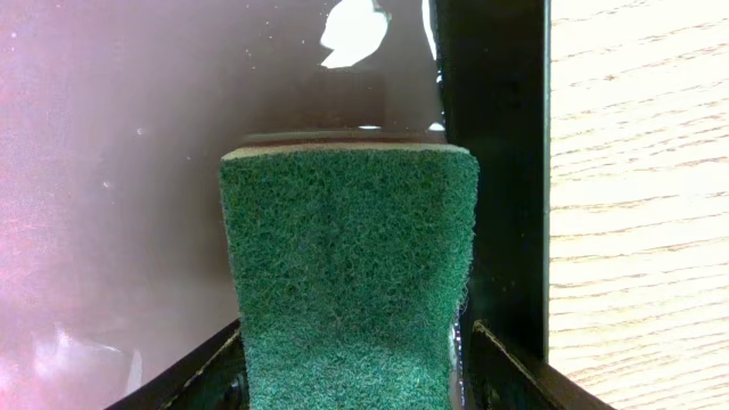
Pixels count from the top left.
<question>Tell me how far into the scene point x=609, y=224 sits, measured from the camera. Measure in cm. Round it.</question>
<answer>Its depth is about 12 centimetres.</answer>
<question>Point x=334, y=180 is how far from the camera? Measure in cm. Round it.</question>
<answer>It's 8 centimetres away.</answer>
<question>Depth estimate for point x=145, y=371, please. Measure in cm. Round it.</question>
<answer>Its depth is about 12 centimetres.</answer>
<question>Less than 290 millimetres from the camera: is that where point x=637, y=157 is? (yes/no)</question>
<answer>yes</answer>
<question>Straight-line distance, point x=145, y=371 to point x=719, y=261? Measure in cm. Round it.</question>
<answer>approx 20 centimetres</answer>
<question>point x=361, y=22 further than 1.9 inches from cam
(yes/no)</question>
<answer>yes</answer>
